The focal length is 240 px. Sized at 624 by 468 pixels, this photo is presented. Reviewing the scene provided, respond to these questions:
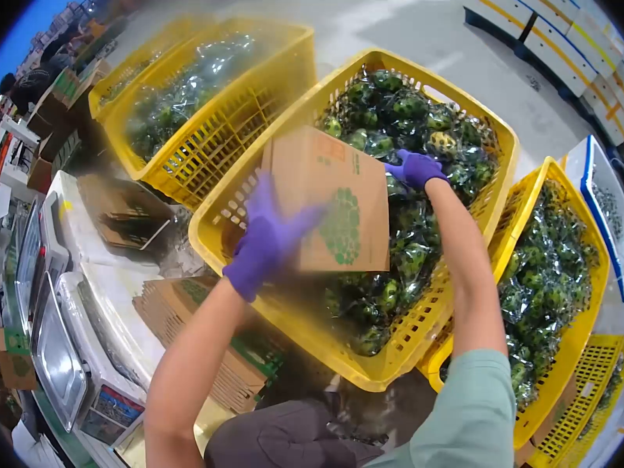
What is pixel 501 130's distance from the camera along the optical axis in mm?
374

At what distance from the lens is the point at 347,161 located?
349 mm

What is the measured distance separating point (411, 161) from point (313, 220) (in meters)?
0.25

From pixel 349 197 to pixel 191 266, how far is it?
0.54 m

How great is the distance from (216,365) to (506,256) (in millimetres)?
463

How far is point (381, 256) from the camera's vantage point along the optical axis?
37.2cm

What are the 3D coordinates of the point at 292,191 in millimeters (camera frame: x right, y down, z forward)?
(-25, -54, 300)

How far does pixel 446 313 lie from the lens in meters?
0.29

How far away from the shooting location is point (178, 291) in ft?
1.52

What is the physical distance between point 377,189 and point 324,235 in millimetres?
154

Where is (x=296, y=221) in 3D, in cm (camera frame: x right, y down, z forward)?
(-1.7, -1.4, 27.1)

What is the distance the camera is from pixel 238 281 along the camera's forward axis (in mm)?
237

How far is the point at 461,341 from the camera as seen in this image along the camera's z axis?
0.20m

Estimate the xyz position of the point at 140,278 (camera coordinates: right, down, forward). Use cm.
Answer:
(-49.7, 12.6, 55.7)

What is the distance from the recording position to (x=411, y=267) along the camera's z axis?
0.42 meters

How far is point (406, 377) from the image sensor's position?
0.56 metres
